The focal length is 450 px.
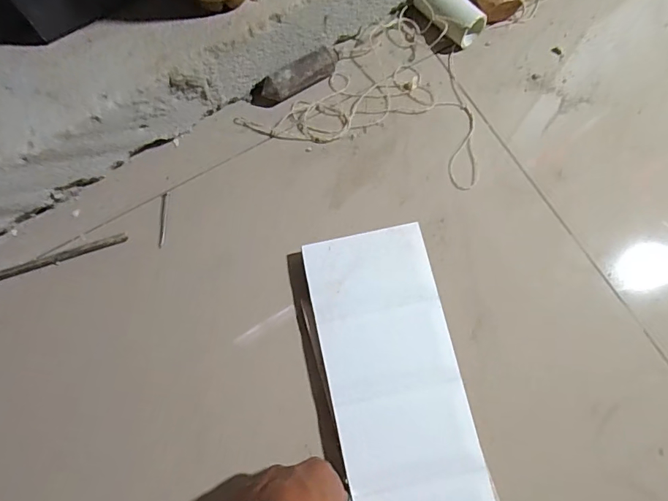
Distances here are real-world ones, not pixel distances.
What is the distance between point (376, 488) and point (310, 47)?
1.197 feet

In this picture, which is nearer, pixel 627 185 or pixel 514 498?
pixel 514 498

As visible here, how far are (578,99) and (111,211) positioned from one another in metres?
0.428

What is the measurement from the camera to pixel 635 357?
0.351 meters

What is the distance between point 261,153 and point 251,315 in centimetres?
14.5

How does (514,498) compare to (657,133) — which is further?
(657,133)

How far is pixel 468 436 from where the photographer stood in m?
0.324

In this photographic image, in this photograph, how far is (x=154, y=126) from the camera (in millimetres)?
379

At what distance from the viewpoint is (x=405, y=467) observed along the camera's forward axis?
12.66 inches

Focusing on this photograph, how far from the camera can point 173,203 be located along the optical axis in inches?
15.41

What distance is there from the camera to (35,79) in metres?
0.340

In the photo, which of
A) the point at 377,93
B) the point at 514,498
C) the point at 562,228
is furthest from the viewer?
the point at 377,93

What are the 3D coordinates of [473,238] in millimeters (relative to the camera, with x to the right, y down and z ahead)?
(118, -10, 380)

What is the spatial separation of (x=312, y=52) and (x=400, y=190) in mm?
149

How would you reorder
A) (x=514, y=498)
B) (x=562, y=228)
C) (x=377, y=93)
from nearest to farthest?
(x=514, y=498) → (x=562, y=228) → (x=377, y=93)

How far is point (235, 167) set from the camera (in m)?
0.403

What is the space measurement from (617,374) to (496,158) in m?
0.199

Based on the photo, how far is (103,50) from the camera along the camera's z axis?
343mm

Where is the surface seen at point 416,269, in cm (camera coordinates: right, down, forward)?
(6.6, 1.5, 35.5)

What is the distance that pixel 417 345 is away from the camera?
343mm

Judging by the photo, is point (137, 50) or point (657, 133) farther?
point (657, 133)

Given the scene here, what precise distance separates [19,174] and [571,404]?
1.475ft

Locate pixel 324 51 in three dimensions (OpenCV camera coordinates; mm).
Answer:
(-8, -177, 400)
